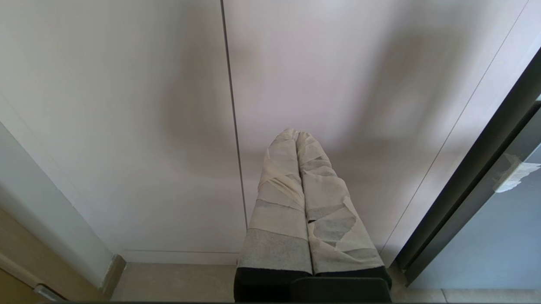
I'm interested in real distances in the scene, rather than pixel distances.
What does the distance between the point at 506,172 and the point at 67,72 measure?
2.820ft

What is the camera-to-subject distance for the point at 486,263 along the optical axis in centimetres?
88.2

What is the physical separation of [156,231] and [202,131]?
45.4 cm

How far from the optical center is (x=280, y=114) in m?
0.549

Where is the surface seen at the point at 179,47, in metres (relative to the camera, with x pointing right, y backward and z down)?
(-0.144, -0.451, -0.166)

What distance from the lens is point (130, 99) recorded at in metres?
0.518

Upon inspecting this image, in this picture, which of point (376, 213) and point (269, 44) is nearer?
point (269, 44)

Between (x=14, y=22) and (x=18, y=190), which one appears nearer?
(x=14, y=22)

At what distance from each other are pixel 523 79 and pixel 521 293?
3.126 feet

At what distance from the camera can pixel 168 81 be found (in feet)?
1.618

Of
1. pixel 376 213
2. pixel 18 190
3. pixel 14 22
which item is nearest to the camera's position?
pixel 14 22

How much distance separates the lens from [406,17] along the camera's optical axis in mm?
422

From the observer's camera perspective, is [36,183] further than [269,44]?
Yes

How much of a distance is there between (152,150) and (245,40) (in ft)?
1.061

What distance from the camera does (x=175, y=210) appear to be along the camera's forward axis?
30.68 inches

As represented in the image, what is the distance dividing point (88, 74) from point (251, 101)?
0.280 meters

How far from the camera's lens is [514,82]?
507 mm

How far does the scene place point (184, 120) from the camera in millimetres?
555

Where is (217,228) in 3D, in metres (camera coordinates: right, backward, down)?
(-0.160, -0.853, 0.233)

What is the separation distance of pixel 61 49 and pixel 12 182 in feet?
1.046

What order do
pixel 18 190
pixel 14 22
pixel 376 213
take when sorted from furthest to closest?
pixel 376 213 → pixel 18 190 → pixel 14 22

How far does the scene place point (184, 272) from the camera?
1001mm

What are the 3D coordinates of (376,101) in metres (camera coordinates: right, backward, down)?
(0.199, -0.531, -0.095)
